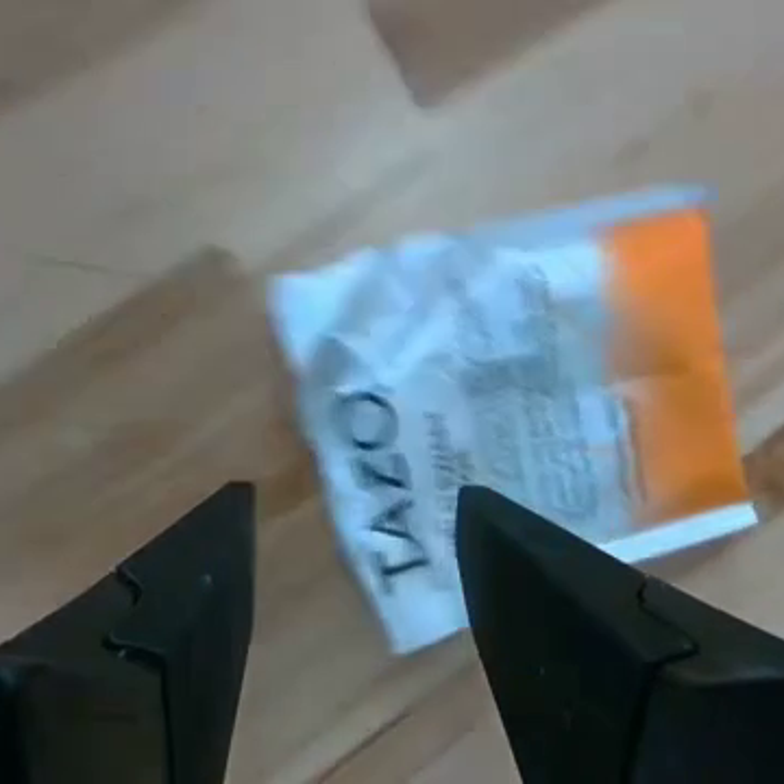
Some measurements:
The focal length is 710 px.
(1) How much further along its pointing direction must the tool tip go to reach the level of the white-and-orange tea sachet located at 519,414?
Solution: around 20mm
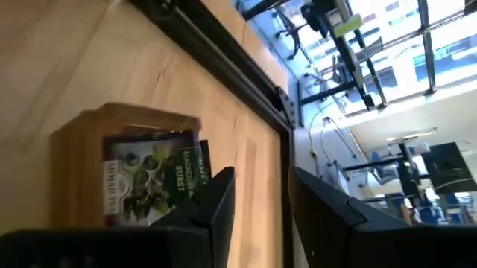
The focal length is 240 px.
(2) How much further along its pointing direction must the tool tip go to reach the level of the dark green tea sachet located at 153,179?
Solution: around 22mm
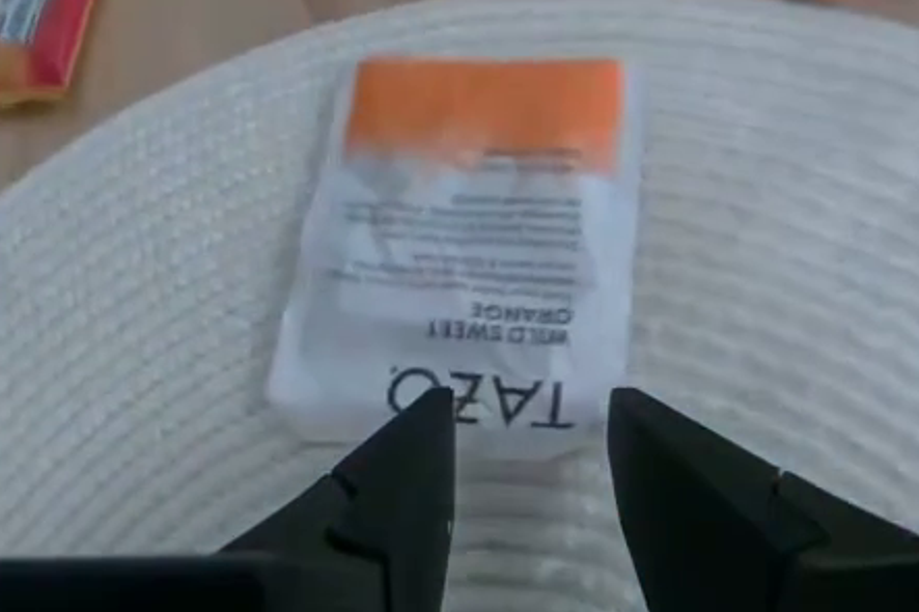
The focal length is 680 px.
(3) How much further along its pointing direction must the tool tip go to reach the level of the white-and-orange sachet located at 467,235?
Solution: around 37mm
